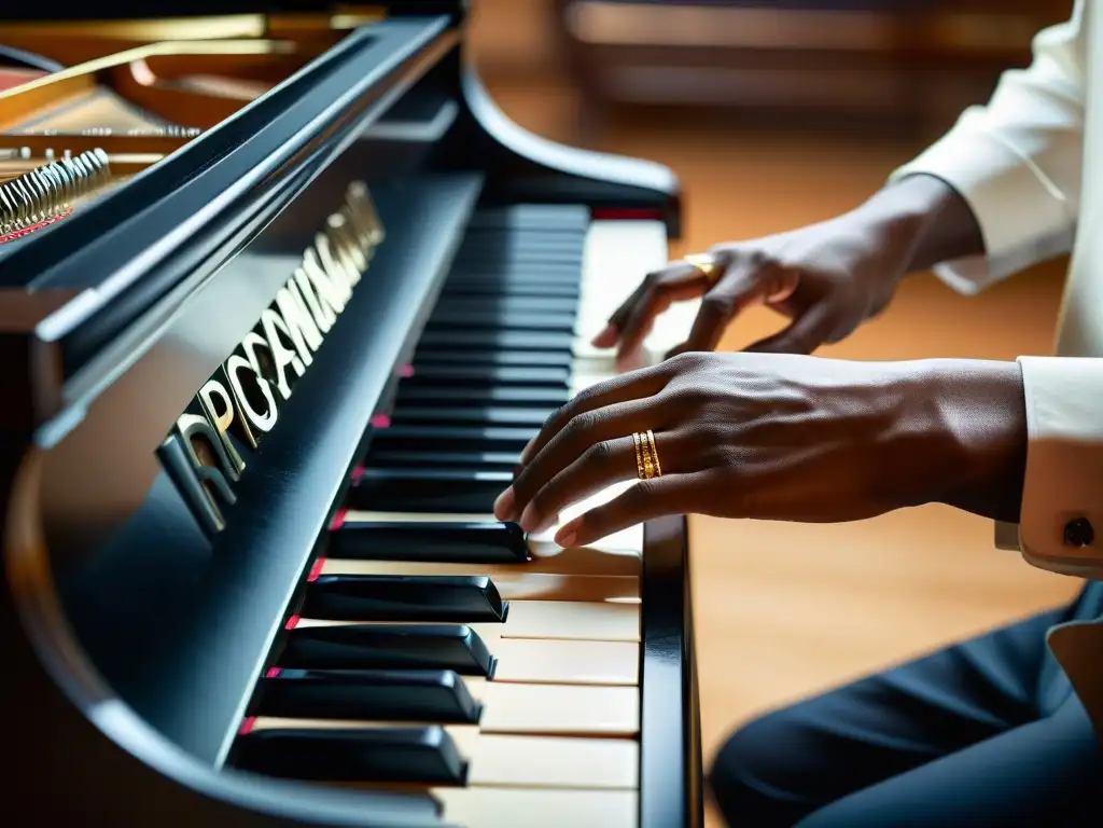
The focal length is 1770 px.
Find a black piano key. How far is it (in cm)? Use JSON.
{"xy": [352, 754], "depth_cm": 66.9}
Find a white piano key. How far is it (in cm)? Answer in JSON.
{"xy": [519, 754], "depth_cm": 68.6}
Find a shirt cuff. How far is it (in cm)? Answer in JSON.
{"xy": [995, 205], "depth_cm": 105.1}
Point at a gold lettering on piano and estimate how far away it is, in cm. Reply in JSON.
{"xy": [268, 363], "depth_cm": 83.7}
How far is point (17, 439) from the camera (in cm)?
57.4
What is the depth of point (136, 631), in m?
0.667
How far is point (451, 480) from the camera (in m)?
0.849
